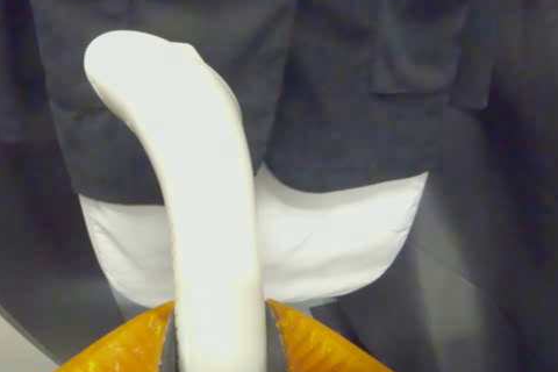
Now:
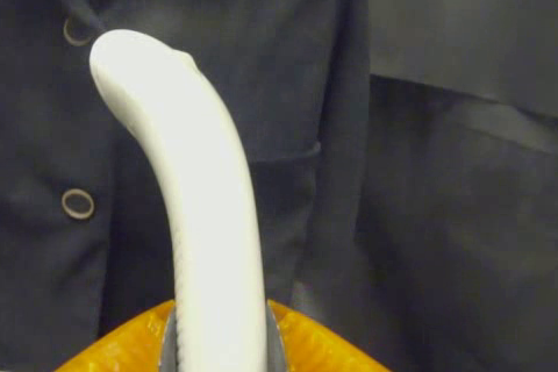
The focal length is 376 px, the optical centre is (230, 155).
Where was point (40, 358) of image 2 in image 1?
hidden
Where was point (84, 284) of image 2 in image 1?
[268, 64]
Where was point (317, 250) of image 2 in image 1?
[468, 68]
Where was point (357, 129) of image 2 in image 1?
out of view
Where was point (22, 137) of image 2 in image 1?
out of view
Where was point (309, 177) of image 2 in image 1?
out of view
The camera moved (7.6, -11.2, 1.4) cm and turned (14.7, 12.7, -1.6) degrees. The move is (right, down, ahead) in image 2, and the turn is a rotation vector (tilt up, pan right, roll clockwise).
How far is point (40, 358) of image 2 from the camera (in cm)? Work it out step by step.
In image 1: hidden, so can't triangulate
Estimated depth ≈ 23.7 cm
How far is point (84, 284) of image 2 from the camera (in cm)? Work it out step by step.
In image 1: (268, 64)
Lens distortion: too large to triangulate
Estimated depth ≈ 24.0 cm
